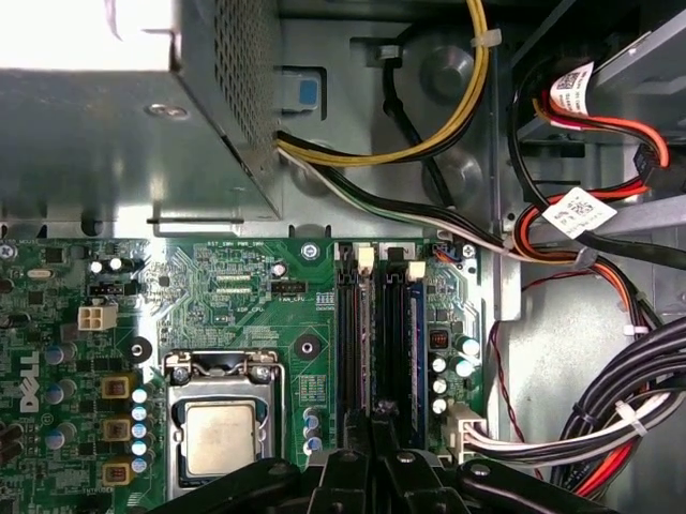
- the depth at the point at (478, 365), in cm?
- 19 cm
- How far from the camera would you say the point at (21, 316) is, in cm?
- 18 cm
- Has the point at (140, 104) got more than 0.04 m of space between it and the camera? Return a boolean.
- True
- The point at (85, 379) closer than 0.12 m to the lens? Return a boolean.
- False
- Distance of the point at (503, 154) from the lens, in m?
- 0.20 m
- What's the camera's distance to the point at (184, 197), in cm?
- 14 cm
